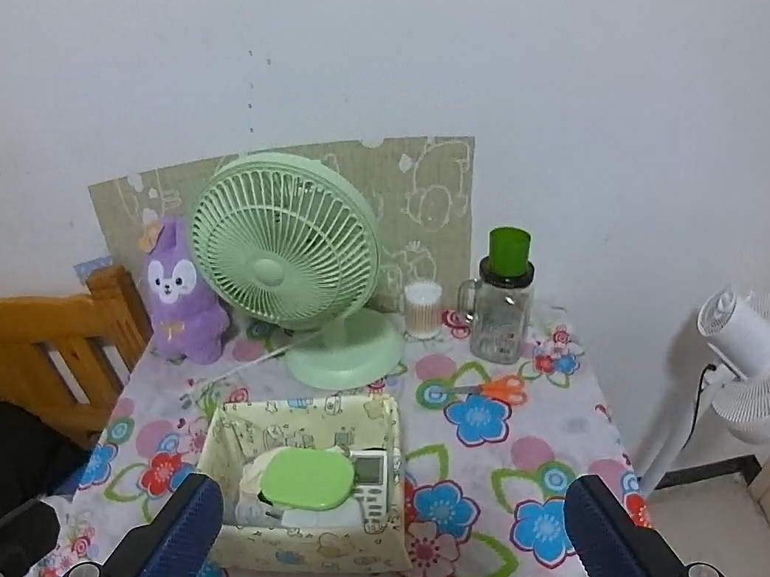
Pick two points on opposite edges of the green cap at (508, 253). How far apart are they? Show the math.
Physical size ≈ 6.4 cm
Edge pixels: (508, 278), (510, 227)
Size in the image = √((510 − 508)² + (278 − 227)²) = 51 px
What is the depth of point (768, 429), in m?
0.555
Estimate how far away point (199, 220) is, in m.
0.441
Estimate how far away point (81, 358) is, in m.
0.751
